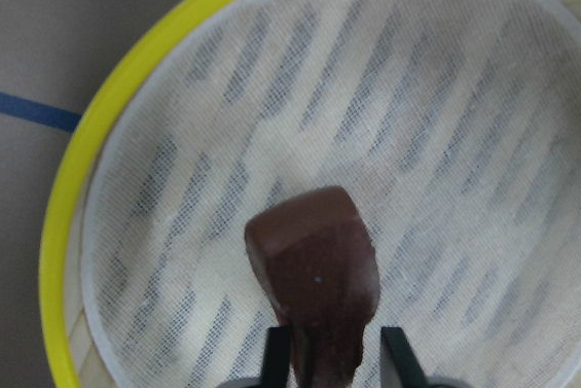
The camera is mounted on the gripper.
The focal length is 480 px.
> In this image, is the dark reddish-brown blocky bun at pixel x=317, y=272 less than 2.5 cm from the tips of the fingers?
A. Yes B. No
B. No
